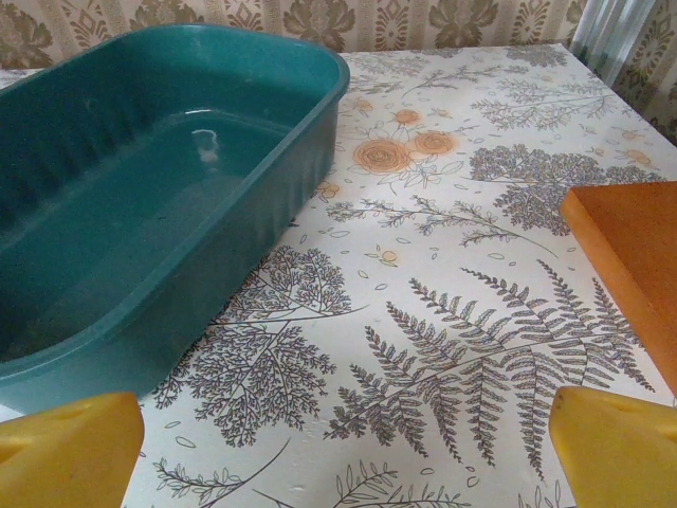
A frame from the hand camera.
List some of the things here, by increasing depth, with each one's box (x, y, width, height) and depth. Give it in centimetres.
green plastic basin: [0, 25, 349, 387], 26.6 cm
white curtain: [570, 0, 86, 86], 40.3 cm

